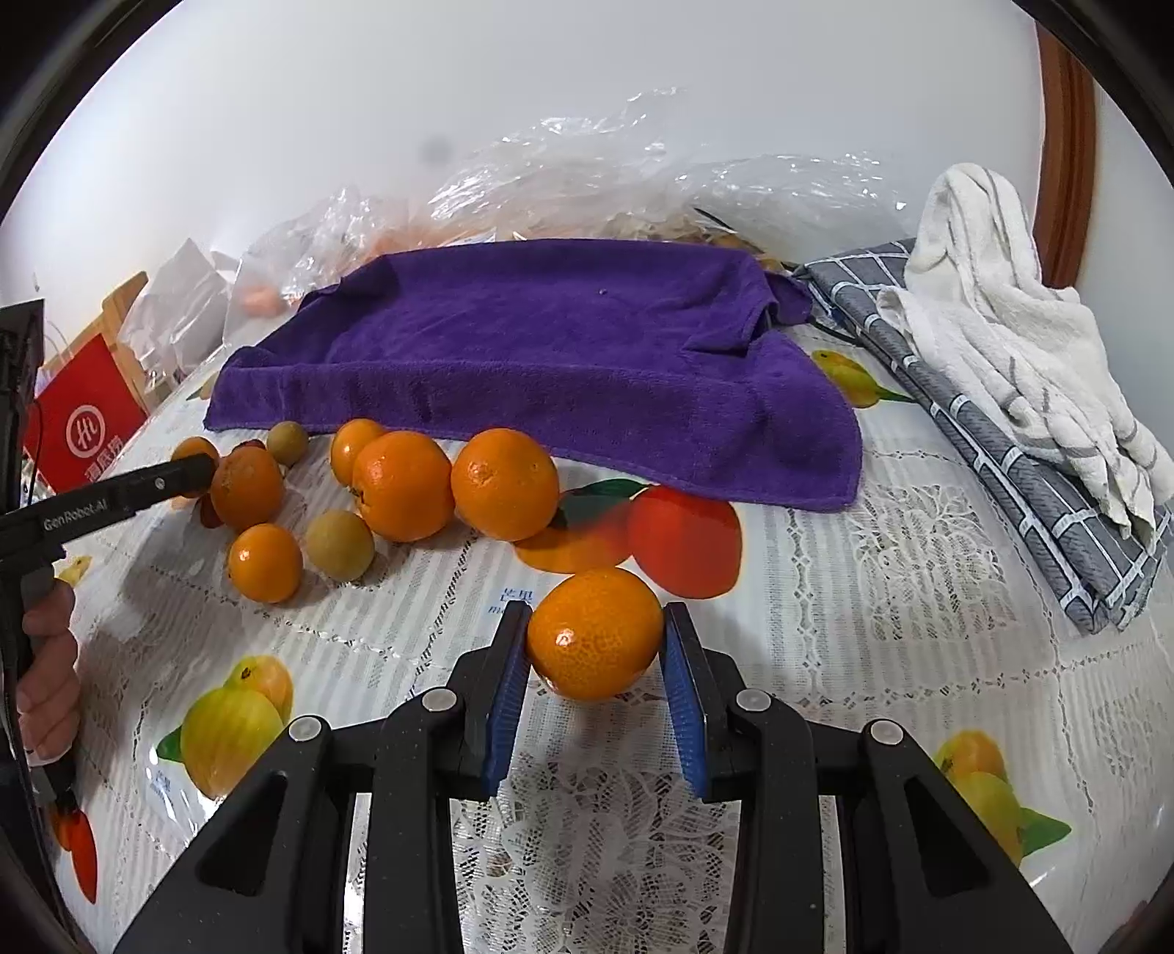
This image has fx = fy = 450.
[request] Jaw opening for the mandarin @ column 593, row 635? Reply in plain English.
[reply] The physical width of the mandarin @ column 593, row 635 comes out to 0.034m.
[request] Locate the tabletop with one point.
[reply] column 916, row 624
